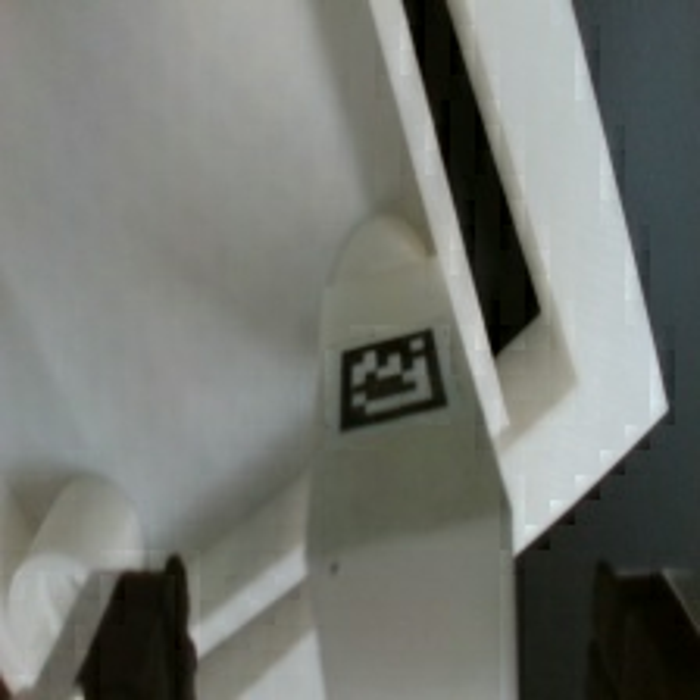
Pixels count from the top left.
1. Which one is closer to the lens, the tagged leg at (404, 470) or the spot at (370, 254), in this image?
tagged leg at (404, 470)
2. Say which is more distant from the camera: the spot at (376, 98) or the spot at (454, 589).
spot at (376, 98)
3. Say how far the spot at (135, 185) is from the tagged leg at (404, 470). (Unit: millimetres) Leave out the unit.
106
